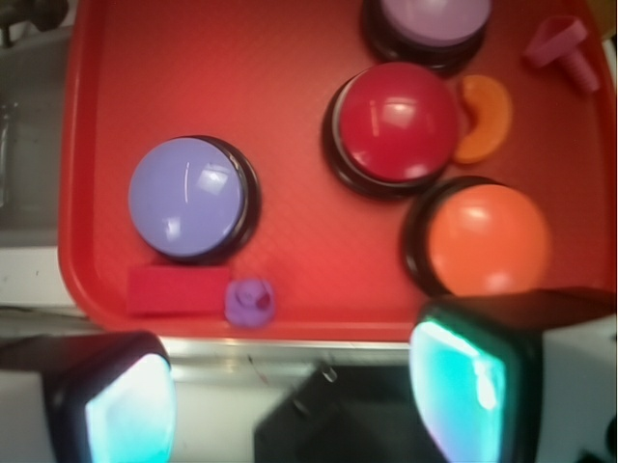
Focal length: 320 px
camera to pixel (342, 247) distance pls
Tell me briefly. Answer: 20.8cm, roughly.
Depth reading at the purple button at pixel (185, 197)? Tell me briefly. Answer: It's 18.2cm away.
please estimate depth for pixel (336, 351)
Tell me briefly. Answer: Looks like 20.0cm.
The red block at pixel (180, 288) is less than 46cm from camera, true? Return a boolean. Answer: true
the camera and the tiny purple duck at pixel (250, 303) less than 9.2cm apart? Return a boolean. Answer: false
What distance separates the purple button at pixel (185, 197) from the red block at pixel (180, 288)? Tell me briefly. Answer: My estimate is 5.7cm.
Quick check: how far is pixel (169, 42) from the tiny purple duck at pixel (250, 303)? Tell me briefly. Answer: Approximately 19.7cm.
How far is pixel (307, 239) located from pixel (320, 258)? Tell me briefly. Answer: They're about 1.5cm apart.
